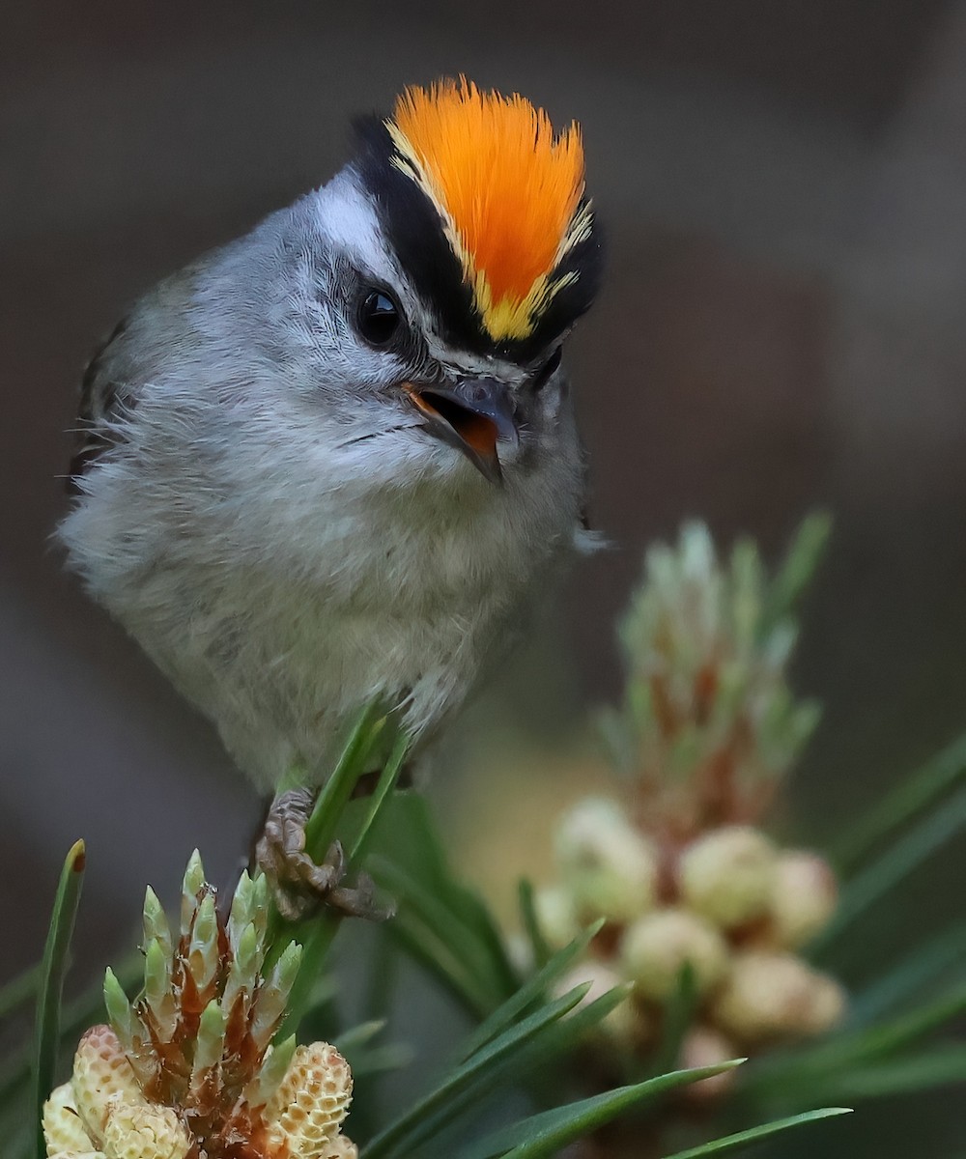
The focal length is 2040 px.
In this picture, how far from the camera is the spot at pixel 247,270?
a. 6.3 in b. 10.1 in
a
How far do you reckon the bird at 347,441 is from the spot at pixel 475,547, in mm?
13 mm.
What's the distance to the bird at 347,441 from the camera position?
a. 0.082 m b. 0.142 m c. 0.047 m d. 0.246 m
b
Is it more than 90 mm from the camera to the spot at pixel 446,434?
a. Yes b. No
a
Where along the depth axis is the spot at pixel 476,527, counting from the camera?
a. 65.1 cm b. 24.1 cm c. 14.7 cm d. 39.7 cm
c
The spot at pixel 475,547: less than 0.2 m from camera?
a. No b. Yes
b
